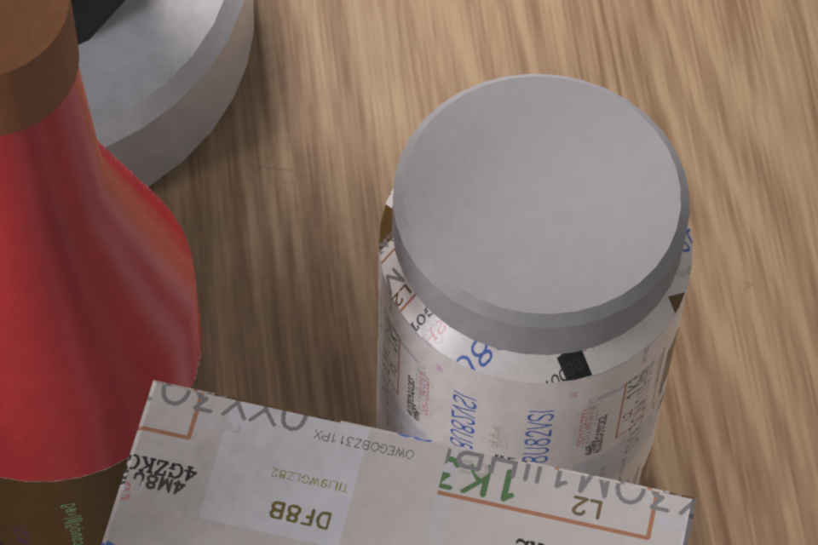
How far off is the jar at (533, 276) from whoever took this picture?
50.6 centimetres from the camera.
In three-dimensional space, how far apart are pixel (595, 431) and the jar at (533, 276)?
Around 5.0 centimetres.
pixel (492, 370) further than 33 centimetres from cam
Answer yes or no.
yes
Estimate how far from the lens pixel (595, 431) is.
It's about 54.2 centimetres away.
